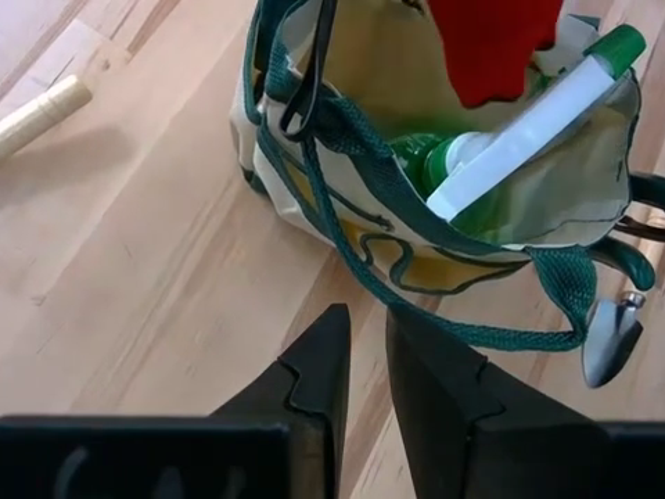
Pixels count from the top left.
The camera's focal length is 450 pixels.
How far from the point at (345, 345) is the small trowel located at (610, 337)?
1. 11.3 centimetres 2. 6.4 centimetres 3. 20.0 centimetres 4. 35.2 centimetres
4
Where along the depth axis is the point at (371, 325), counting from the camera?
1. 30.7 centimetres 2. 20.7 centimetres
1
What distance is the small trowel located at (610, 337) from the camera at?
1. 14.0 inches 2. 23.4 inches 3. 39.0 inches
1
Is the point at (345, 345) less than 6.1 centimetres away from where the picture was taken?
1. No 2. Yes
1
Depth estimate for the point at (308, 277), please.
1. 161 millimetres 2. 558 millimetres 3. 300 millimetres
3
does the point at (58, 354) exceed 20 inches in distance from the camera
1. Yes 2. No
2
